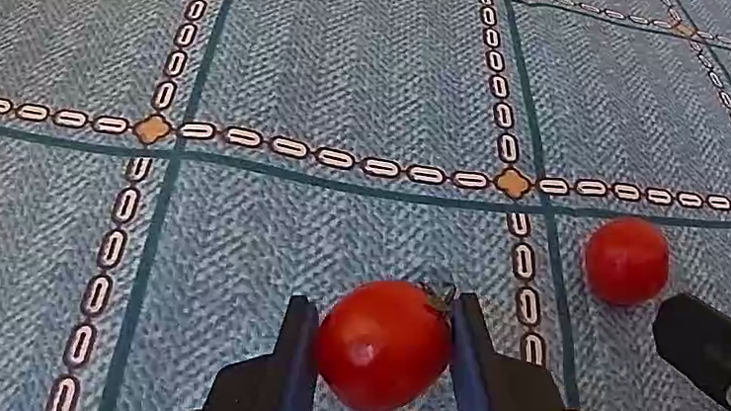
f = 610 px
how wide is the red tomato at pixel (382, 346), more than 1.1 cm?
yes
For the red tomato at pixel (382, 346) and the blue patterned bedspread at pixel (15, 217), whose distance to the camera is larger?
the blue patterned bedspread
